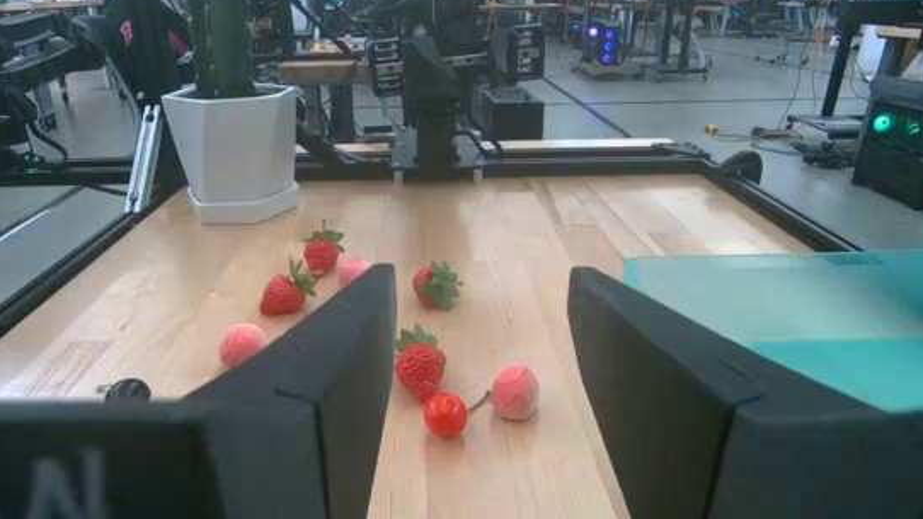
Query: If the robot collected items in top-down order as shown in the photo, which of the small red round fruit at pixel 445,407 or the small red strawberry at pixel 283,296 would be collected earlier? Return JSON.
Result: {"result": "the small red strawberry"}
Query: Which of the small red round fruit at pixel 445,407 or the small red strawberry at pixel 283,296 has the larger y coordinate if y increases upward in the image? Return JSON.
Result: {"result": "the small red strawberry"}
Query: Coming at the small red strawberry at pixel 283,296 from the same side as the small red round fruit at pixel 445,407: is that the left or right in the camera image? Return JSON.
Result: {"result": "right"}
Query: Would turning the camera right reduce the error in centring the small red strawberry at pixel 283,296? Return JSON.
Result: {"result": "no"}
